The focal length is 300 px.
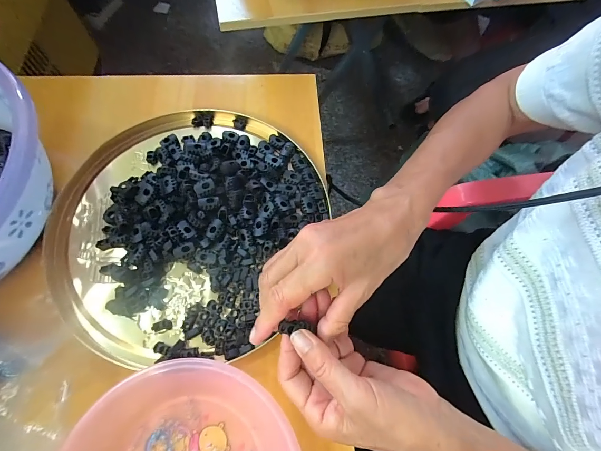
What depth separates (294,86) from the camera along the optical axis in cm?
42.5

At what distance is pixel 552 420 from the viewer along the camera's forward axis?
0.793ft

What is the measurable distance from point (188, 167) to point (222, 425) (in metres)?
0.26

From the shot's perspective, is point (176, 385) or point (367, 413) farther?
point (176, 385)

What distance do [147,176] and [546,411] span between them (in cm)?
44.5

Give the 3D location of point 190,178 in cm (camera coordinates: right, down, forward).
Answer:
(-12.1, -5.2, 33.2)

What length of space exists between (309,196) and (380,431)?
0.23m

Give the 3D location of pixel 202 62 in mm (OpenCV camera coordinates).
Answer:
(-363, -606, 1122)

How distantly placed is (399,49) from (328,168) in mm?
514

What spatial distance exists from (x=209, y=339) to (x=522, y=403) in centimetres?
29.3

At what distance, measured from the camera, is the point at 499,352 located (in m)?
0.29

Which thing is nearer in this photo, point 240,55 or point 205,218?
point 205,218

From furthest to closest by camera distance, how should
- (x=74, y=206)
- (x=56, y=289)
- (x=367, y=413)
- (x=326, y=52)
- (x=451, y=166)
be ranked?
(x=326, y=52)
(x=74, y=206)
(x=56, y=289)
(x=451, y=166)
(x=367, y=413)

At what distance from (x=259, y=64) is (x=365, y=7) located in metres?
0.76

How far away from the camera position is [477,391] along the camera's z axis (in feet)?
1.01

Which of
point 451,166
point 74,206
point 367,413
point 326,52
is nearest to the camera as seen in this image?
point 367,413

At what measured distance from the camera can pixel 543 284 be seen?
0.818 ft

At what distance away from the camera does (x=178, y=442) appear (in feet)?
0.86

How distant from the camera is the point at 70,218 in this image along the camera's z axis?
33.9cm

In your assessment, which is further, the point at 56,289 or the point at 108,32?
the point at 108,32

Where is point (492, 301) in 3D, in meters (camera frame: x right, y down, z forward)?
(0.183, 0.072, 0.288)

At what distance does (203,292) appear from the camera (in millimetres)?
315

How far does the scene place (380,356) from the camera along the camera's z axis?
464mm
